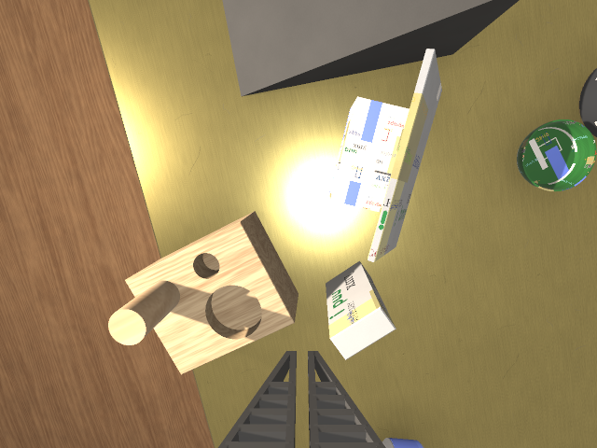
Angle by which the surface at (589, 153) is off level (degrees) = 80 deg
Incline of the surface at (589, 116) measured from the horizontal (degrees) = 90 deg
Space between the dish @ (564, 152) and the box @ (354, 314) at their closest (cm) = 14.5 cm
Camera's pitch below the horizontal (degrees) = 80 deg
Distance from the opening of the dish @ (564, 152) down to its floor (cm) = 1.5 cm
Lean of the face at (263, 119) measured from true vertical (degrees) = 90 deg
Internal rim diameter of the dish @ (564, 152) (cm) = 5.2 cm
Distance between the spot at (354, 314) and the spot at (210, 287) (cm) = 10.7 cm
